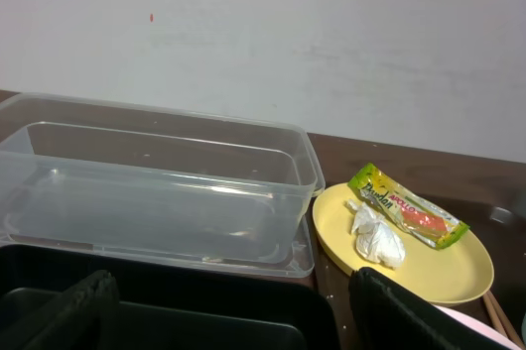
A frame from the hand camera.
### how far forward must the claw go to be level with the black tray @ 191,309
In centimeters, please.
11.6 cm

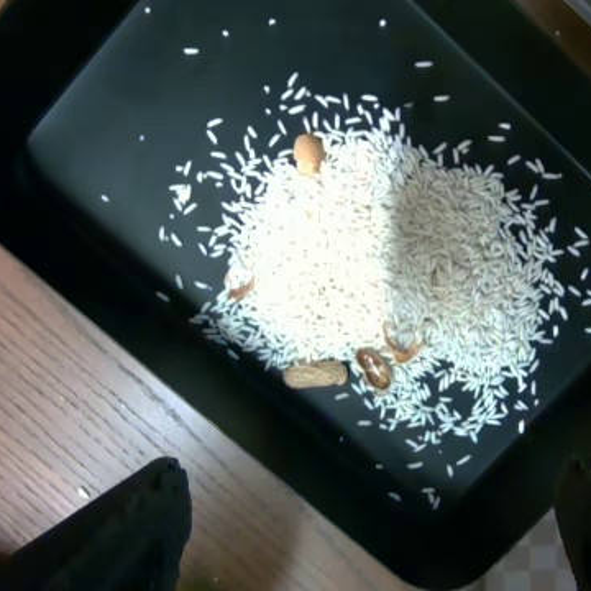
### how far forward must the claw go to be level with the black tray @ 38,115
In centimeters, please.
16.1 cm

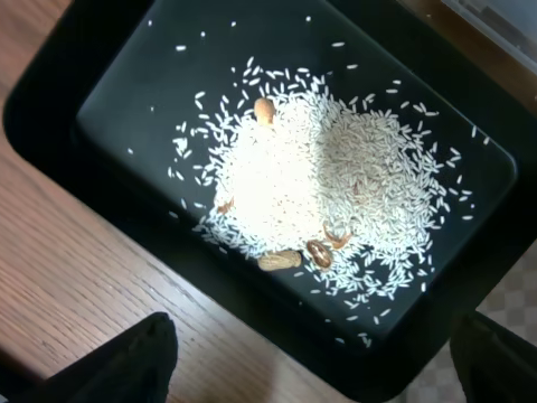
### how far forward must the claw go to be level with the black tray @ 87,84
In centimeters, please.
16.0 cm

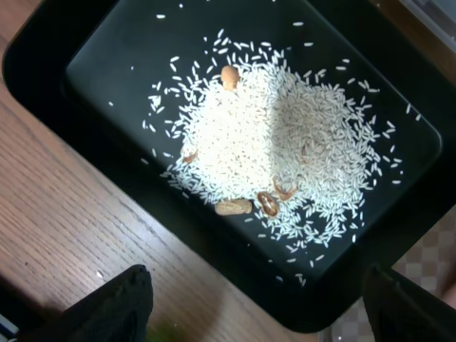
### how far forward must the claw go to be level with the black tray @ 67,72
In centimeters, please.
16.0 cm

